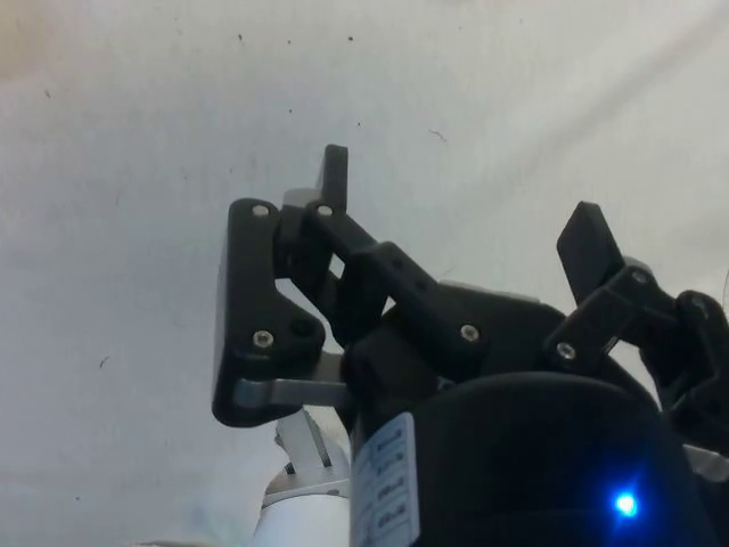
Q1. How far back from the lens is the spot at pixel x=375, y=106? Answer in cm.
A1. approx. 47.1cm

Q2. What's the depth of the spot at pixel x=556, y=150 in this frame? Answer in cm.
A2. approx. 51.1cm

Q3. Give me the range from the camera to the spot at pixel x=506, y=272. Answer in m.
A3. approx. 0.587m

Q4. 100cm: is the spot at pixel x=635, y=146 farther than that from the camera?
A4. nope

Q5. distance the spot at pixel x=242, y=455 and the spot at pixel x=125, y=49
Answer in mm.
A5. approx. 421mm

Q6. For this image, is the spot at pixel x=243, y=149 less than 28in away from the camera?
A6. yep

